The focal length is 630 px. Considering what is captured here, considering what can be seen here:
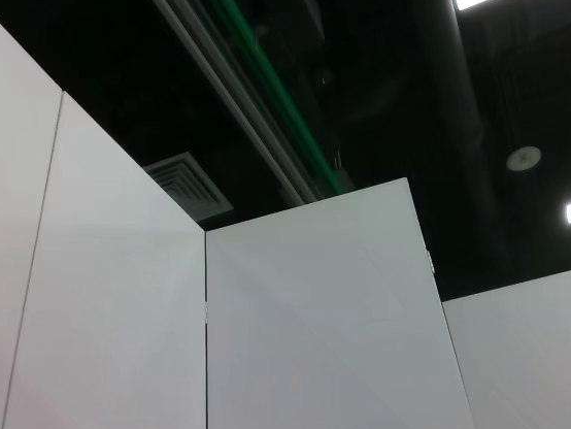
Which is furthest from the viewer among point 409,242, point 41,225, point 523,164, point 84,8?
point 523,164

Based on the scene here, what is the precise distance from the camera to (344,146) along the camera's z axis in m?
3.783

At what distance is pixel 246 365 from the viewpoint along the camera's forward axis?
3.581 feet

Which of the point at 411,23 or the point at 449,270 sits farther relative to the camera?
the point at 449,270

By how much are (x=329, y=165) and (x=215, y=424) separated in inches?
111.11

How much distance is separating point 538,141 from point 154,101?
2239mm

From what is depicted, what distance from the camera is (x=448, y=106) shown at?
11.560 feet

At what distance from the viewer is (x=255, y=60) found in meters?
3.157

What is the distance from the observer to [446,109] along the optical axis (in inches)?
139.64

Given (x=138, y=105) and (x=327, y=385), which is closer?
(x=327, y=385)

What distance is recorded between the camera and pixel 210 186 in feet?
12.217

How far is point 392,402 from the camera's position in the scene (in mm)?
961

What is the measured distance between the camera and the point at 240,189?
375.5cm

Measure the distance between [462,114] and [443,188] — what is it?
623mm

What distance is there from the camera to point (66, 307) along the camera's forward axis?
80.6 cm

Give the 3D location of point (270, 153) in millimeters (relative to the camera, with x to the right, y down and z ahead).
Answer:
(-81, -334, 3416)

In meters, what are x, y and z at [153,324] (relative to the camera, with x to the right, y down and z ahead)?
(-0.210, 0.175, 0.994)

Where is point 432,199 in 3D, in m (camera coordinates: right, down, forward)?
(0.963, -0.098, 4.131)

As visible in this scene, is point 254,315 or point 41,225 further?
point 254,315

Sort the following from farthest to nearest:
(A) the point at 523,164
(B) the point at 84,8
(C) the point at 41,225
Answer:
(A) the point at 523,164, (B) the point at 84,8, (C) the point at 41,225

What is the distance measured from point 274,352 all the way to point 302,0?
2.314 metres

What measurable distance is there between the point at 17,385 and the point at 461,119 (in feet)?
10.722

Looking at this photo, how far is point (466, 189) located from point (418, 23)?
4.309 ft
